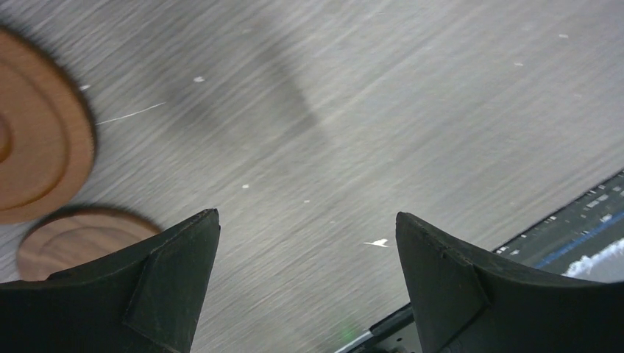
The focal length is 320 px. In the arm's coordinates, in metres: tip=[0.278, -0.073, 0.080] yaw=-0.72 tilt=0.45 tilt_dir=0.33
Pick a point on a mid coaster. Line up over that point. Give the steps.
Mid coaster: at (94, 232)
Going straight down, the gripper lands at: (283, 158)
Error right in the picture ≈ -0.121 m
Error up in the picture ≈ -0.035 m
Picture right, in the arm's axes = (cos(yaw), sin(yaw)) = (cos(-0.72), sin(-0.72)) = (0.752, -0.659)
Picture up, in the arm's axes = (-sin(yaw), cos(yaw)) = (0.659, 0.752)
Move = error right · picture right + error up · picture up = -0.121 · (0.752, -0.659) + (-0.035) · (0.659, 0.752) = (-0.114, 0.053) m
Target = tip + move = (0.278, -0.073) + (-0.114, 0.053) = (0.164, -0.020) m
Distance to move = √((-0.114)² + 0.053²) = 0.126 m
Lined up before the move (within 0.02 m)? 0.126 ≥ 0.02, so no
